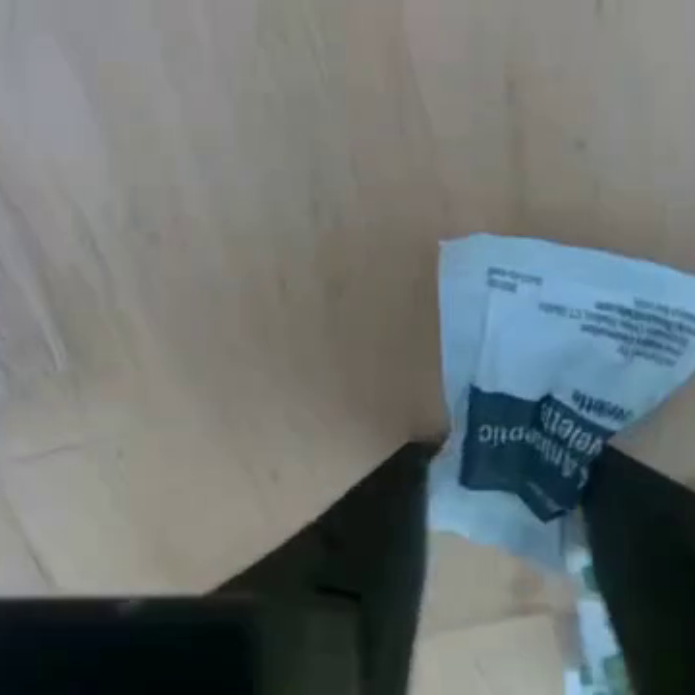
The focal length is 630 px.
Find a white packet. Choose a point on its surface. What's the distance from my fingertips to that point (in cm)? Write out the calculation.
Where the fingertips would meet: at (501, 463), depth ~ 11.0 cm
White packet: at (582, 329), depth ~ 9.3 cm
Forward = object depth - fingertip depth = 9.3 - 11.0 = -1.7 cm
Right of the fingertips ~ 1.0 cm
Down from the fingertips ~ -2.3 cm
Total distance = sqrt(forward**2 + right**2 + down**2) = sqrt((-1.7)**2 + 1.0**2 + (-2.3)**2) = 3.0 cm
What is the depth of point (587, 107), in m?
0.09
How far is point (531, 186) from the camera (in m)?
0.09
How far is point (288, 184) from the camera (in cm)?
9.2
